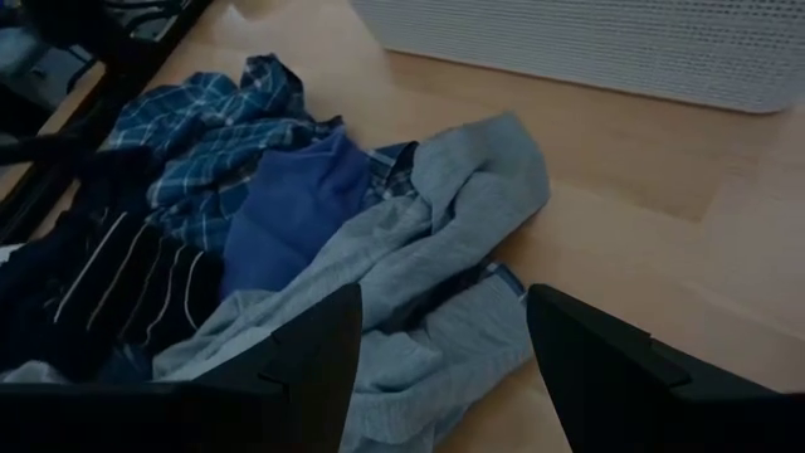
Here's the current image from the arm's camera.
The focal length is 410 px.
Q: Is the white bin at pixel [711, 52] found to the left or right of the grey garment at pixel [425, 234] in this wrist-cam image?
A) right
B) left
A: A
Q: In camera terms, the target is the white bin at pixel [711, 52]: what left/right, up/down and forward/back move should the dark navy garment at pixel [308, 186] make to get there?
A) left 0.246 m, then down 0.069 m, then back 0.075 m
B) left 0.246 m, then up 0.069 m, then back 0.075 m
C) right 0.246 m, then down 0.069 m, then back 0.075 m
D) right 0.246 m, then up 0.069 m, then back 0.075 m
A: D
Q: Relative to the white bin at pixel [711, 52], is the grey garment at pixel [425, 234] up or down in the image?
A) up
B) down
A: B
